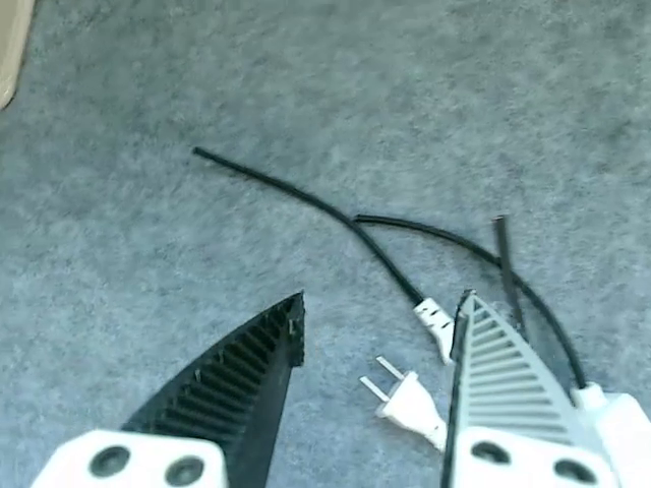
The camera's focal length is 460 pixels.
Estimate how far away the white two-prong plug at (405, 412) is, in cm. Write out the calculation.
Real size ≈ 2.2 cm
Edge pixels: (391, 420), (431, 398)
Apparent size = √((431 − 391)² + (420 − 398)²) = 46 px
Depth = focal length × real size / apparent size = 460 × 2.2 / 46 = 22.0 cm
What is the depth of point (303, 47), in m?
0.225
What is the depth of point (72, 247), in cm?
24.7
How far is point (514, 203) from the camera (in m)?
0.209
